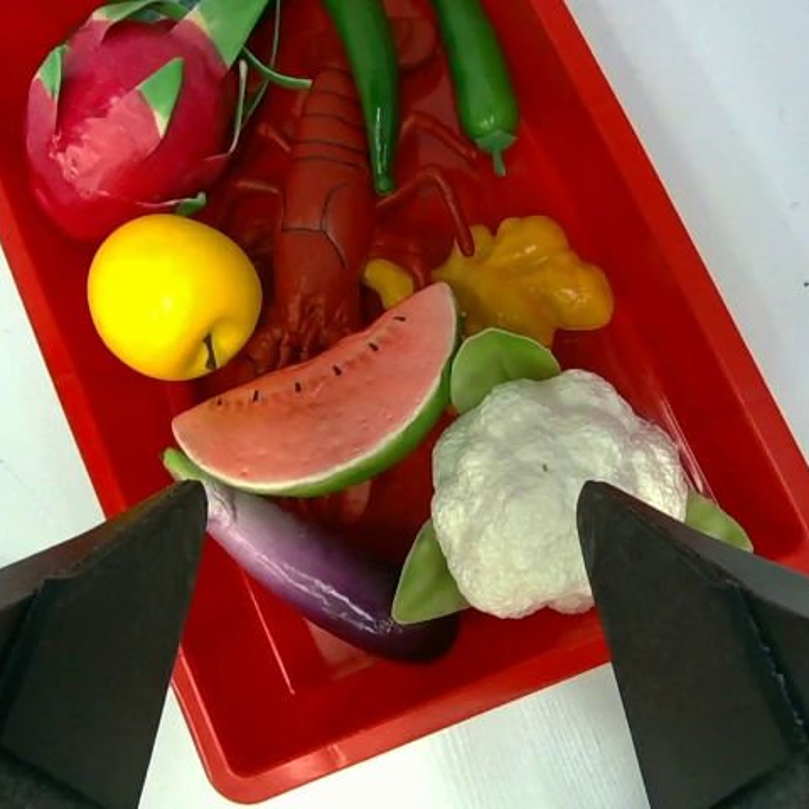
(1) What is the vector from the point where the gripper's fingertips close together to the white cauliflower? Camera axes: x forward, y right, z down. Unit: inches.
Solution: (5.1, 2.0, 0.1)
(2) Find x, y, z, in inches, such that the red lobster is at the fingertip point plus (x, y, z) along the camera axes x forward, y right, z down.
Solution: (6.9, -1.3, -4.2)
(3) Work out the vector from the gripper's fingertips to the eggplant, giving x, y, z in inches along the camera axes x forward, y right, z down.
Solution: (6.6, -1.0, 2.5)
